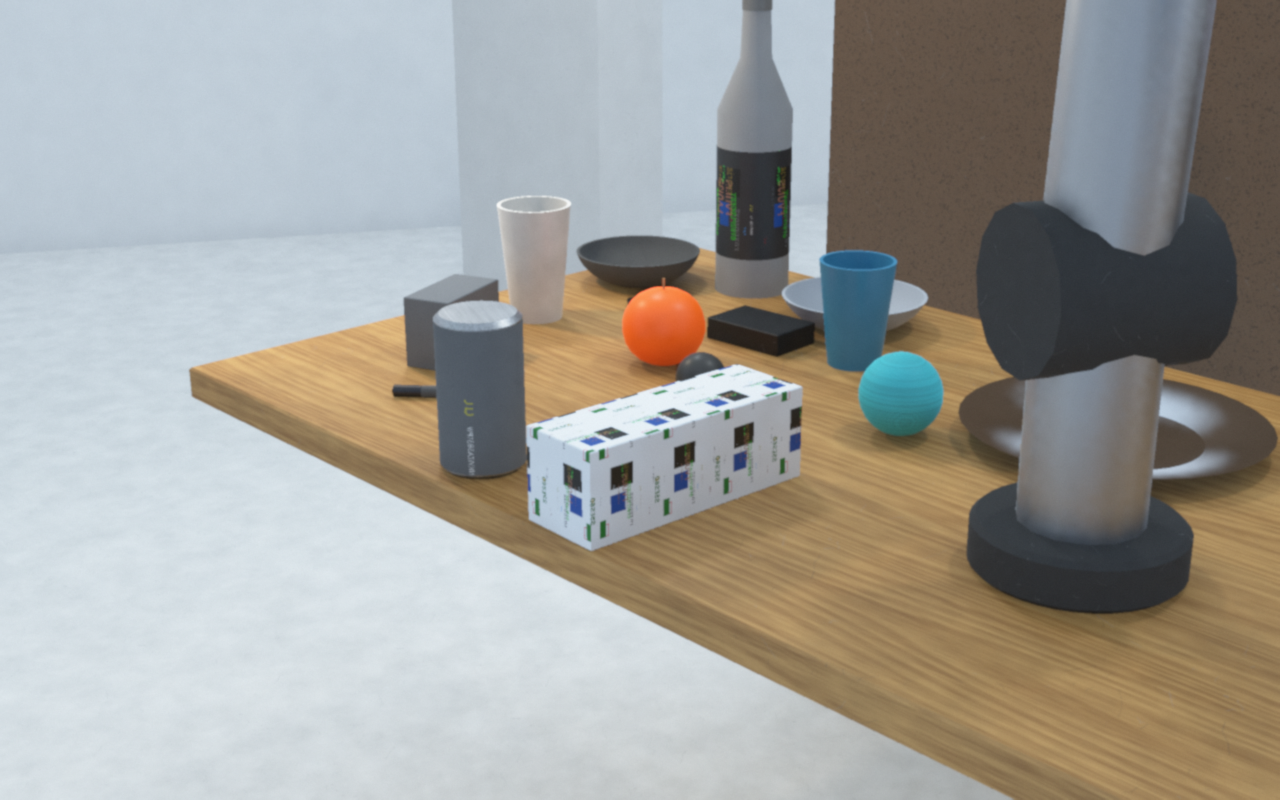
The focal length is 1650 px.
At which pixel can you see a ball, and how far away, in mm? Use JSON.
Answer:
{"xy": [900, 393], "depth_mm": 1276}

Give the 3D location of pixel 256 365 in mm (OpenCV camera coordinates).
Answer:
(-345, -31, 1487)

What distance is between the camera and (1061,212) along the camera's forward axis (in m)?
0.982

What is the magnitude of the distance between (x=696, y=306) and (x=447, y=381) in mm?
323

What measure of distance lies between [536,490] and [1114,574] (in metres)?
0.389

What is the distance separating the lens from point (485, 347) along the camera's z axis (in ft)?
3.920

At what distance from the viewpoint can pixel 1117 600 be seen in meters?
1.018

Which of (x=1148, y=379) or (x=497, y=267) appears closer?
(x=1148, y=379)

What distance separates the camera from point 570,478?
1.112 m

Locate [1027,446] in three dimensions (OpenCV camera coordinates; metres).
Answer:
(0.246, 0.030, 1.051)

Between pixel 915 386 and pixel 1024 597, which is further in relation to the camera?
pixel 915 386

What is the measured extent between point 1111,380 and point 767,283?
70.3 cm

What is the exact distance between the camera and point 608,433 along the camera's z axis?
1123mm

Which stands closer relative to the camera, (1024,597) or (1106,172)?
(1106,172)

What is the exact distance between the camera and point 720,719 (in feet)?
7.075

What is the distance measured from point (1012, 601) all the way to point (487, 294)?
0.632 meters

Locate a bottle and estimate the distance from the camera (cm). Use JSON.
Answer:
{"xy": [753, 168], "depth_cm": 163.6}

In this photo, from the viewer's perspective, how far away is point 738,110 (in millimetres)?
1623

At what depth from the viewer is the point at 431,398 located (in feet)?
4.602
